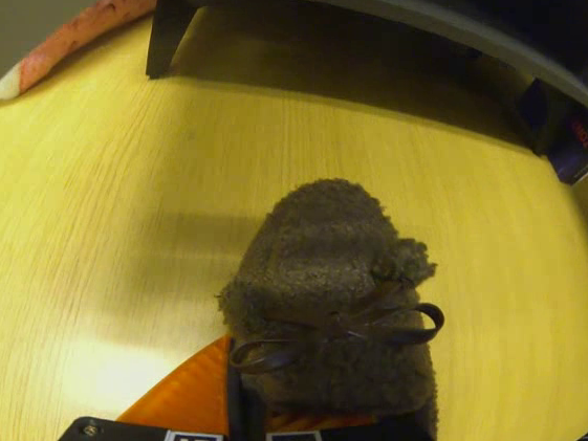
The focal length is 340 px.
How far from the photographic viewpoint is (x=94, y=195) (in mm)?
198

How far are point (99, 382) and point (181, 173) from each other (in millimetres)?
165

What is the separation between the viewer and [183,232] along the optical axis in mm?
201

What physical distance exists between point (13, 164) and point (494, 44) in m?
0.405

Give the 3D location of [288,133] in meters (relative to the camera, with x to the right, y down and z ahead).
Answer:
(-0.003, -0.079, 0.259)

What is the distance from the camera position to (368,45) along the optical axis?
37.0 cm

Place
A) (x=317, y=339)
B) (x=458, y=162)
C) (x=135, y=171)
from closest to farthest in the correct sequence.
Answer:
(x=317, y=339)
(x=135, y=171)
(x=458, y=162)

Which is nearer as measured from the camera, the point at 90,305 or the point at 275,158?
the point at 90,305

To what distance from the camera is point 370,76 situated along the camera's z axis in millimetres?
327

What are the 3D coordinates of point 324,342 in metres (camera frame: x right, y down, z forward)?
(0.012, 0.049, 0.111)

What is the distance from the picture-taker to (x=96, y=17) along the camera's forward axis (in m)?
0.238

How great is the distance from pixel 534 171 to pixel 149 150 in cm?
39.8

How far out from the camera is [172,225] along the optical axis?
20.1 cm

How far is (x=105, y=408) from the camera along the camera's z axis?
13.6 centimetres

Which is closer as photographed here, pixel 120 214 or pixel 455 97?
pixel 120 214

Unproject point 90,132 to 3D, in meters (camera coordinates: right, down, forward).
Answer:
(-0.160, -0.079, 0.222)

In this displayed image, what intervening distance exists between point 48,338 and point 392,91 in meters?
0.384

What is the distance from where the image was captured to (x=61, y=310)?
0.514ft

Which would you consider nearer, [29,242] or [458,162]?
[29,242]

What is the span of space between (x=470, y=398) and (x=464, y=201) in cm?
17.9

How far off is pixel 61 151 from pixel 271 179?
16.7 cm

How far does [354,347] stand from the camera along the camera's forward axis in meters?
0.109

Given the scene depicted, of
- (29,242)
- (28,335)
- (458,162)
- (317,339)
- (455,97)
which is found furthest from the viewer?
(455,97)
